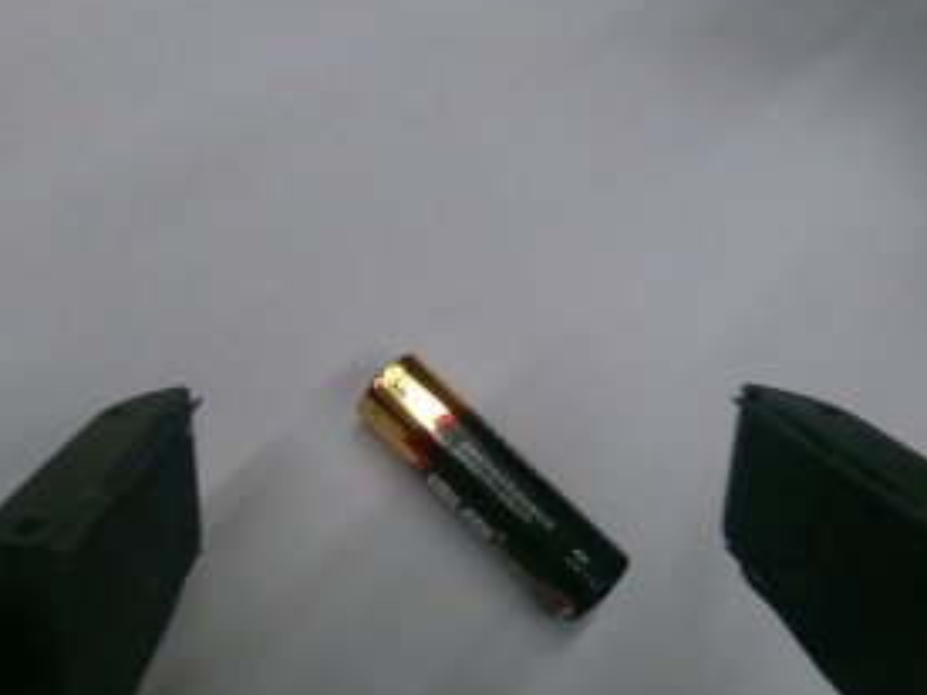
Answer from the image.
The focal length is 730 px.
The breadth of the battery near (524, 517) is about 0.013 meters.
